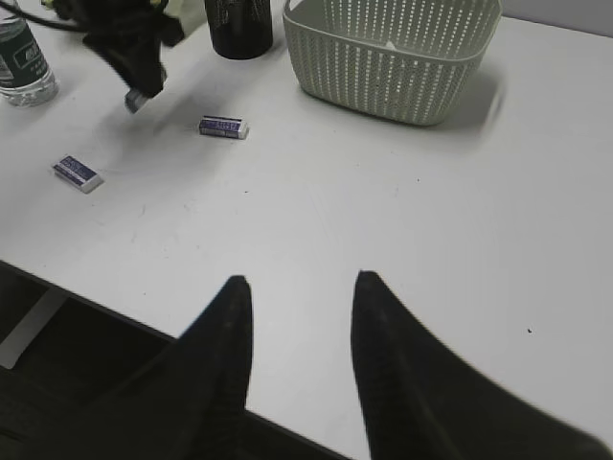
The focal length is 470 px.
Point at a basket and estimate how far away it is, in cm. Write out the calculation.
Location: (395, 59)
Edges: (292, 62), (479, 62)
Size in pixels = 479 - 292 = 187 px
Real size: about 18.7 cm
Depth = focal length * real size / size in pixels = 470 * 18.7 / 187 = 47.0 cm
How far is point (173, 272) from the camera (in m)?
0.391
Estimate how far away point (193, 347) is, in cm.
8.3
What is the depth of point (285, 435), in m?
0.319
